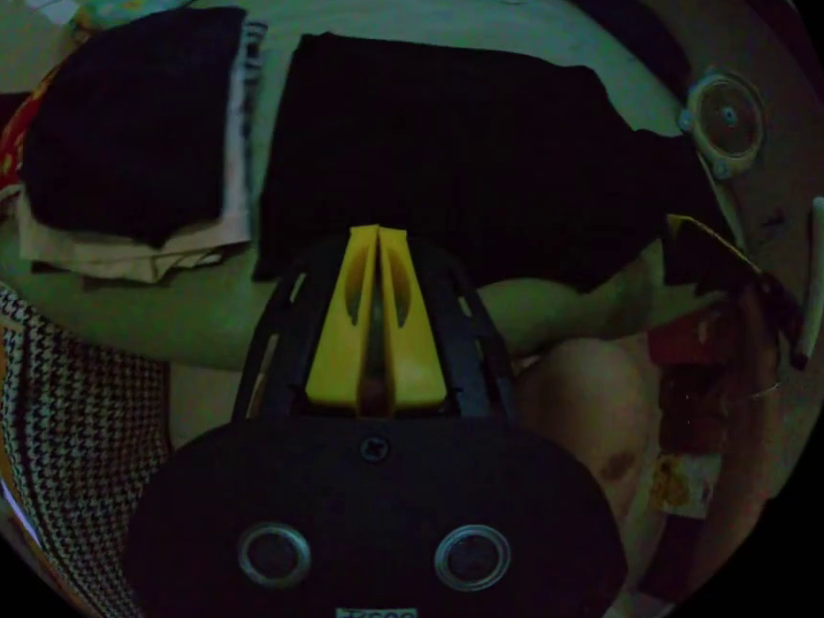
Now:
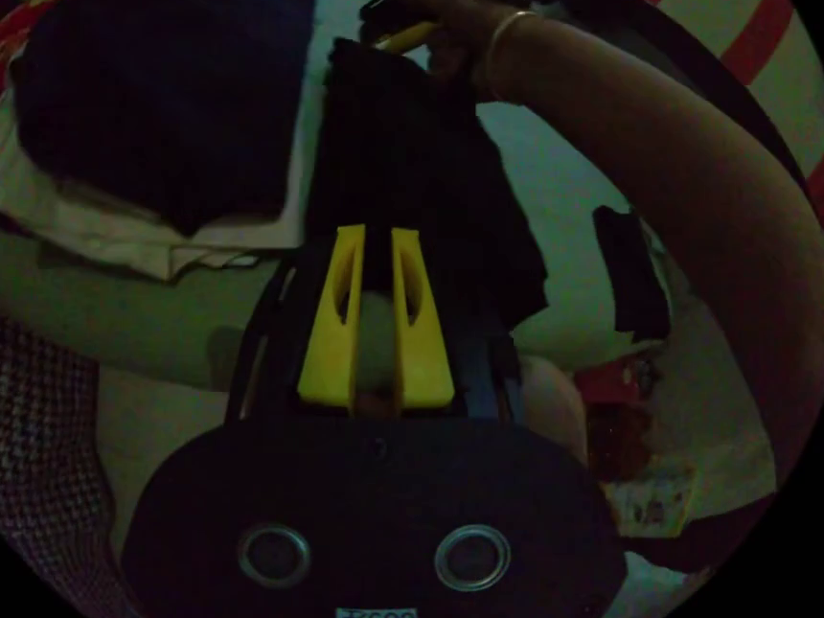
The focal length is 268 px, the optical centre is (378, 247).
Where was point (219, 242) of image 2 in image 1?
[184, 248]
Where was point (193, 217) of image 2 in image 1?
[152, 235]
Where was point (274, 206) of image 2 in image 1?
[215, 211]
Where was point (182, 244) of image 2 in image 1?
[158, 254]
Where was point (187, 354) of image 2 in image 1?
[184, 337]
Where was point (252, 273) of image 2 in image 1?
[224, 268]
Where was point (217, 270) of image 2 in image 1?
[193, 270]
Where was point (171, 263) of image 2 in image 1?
[155, 270]
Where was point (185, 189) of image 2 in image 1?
[146, 215]
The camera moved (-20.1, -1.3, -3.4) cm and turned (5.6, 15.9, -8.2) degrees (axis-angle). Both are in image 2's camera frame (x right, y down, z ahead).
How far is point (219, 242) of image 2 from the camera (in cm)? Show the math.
Same point in image 1: (184, 248)
Lens distortion: too large to triangulate
Depth ≈ 28.9 cm
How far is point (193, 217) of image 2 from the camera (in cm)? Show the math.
Same point in image 1: (152, 235)
Lens distortion: too large to triangulate
Depth ≈ 26.5 cm
